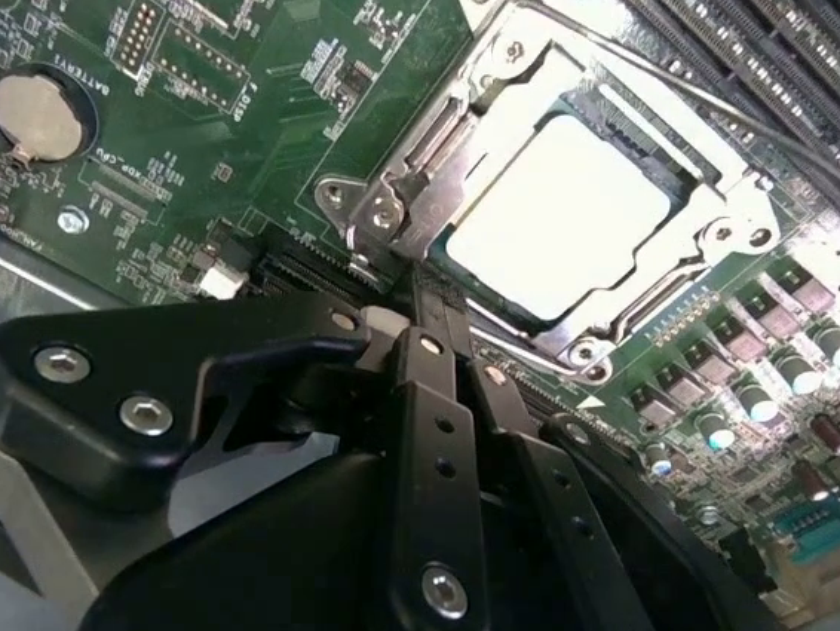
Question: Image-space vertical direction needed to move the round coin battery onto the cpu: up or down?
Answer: down

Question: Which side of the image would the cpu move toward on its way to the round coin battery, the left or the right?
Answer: left

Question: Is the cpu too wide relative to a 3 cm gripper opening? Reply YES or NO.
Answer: YES

